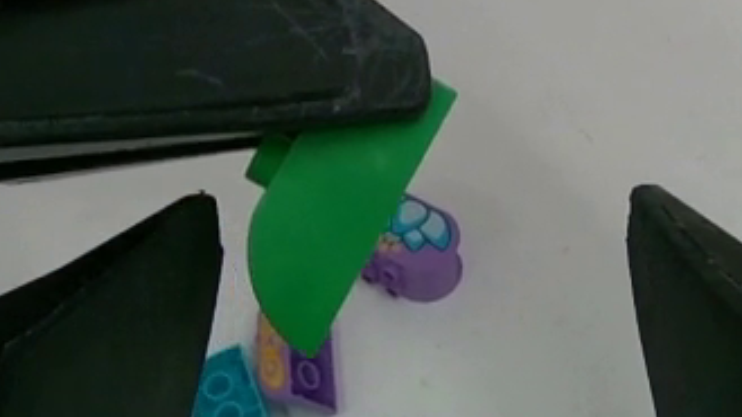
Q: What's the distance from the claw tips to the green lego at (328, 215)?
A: 19 mm
